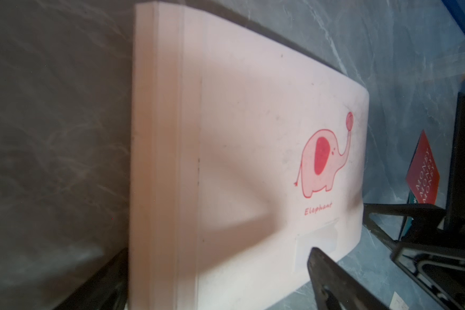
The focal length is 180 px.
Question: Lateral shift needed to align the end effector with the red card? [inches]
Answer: right: 13.4in

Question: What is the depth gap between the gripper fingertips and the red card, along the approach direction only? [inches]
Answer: 7.6in

